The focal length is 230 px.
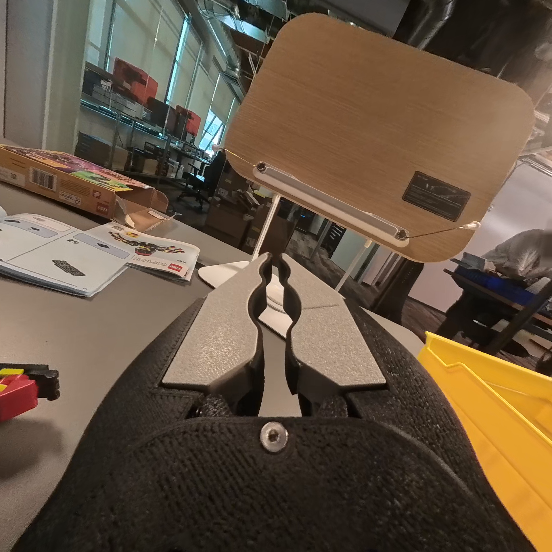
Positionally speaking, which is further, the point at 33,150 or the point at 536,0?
the point at 536,0

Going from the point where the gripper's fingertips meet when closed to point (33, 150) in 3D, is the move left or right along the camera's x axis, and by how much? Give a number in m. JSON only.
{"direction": "left", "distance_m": 0.365}

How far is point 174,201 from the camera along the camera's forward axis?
3.717 m

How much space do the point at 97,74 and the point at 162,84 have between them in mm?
1970

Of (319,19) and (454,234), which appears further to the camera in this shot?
(319,19)

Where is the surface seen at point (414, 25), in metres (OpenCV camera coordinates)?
(1.264, -2.282, 2.110)

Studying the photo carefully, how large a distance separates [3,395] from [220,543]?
127mm

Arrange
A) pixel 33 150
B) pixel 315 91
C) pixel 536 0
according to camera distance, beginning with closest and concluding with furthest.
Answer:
pixel 315 91
pixel 33 150
pixel 536 0

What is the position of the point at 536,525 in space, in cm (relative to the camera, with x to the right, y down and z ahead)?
(12.6, 12.0, 11.2)

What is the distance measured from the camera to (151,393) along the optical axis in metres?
0.062

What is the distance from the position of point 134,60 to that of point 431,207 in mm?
5168

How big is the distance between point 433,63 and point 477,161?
0.437ft

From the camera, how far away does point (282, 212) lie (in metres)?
3.669

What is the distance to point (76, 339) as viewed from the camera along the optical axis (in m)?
0.168

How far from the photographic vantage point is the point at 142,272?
10.90 inches

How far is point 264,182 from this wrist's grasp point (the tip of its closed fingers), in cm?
19.1

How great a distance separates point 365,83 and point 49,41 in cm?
346.4

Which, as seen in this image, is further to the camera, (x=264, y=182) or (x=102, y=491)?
(x=264, y=182)

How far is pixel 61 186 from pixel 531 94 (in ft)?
11.290

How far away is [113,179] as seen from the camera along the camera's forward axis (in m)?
0.390

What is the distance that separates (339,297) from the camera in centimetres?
9.7

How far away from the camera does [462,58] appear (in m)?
2.618

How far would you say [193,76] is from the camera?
493.0 cm

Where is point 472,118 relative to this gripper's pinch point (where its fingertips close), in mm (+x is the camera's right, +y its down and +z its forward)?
(238, -177, 127)

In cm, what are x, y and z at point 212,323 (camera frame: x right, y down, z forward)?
(-2.3, 1.7, 8.4)

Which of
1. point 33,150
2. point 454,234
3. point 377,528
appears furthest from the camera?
point 33,150

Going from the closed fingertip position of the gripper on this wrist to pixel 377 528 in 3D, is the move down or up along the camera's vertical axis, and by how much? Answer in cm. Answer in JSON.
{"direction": "down", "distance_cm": 5.6}
